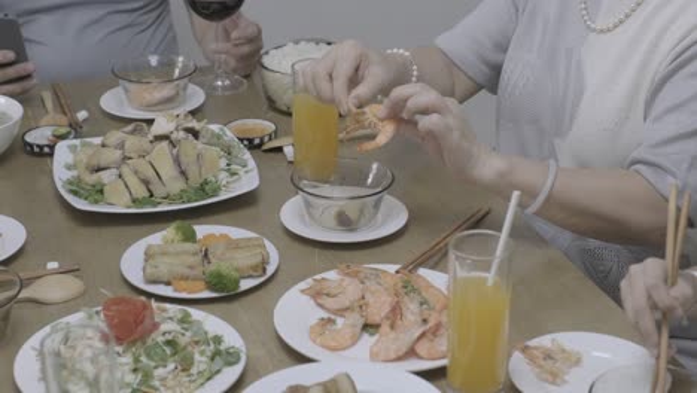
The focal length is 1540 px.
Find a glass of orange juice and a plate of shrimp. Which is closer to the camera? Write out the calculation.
Glass of orange juice: at (313, 130), depth ≈ 199.0 cm
Plate of shrimp: at (368, 316), depth ≈ 166.5 cm
Depths: 166.5 < 199.0
Closer to the camera: plate of shrimp
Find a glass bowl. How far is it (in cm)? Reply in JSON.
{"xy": [344, 194], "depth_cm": 189.7}
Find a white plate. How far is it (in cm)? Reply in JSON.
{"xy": [82, 204], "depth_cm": 190.1}
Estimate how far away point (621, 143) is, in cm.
194.1
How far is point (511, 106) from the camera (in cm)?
211.3
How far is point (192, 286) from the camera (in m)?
1.731
